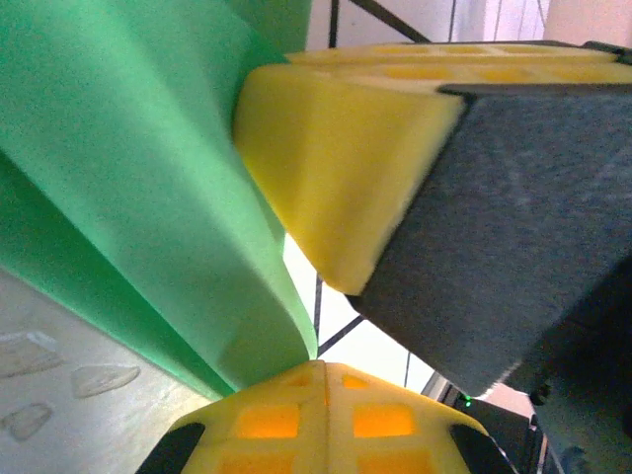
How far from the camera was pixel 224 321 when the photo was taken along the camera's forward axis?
7.5 cm

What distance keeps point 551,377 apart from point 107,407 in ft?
0.27

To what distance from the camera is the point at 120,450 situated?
0.215ft

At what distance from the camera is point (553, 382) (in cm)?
7.9

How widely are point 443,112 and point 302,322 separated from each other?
6.5cm

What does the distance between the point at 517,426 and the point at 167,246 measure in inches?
14.42

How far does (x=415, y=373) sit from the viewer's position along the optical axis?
0.766 feet

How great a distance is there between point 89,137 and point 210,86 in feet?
0.07

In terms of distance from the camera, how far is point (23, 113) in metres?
0.04

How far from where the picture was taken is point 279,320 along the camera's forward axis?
0.09 meters

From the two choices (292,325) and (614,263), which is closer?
(614,263)

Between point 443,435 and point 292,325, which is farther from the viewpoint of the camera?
point 292,325

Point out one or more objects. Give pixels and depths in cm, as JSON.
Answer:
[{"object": "green sheet", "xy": [149, 168], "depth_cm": 5.5}]

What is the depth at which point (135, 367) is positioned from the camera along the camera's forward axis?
2.56 inches

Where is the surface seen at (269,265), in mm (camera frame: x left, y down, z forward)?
(9, 5, 81)

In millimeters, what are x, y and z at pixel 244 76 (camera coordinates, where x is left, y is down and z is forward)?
(12, -28, 68)

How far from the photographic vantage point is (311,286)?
109mm
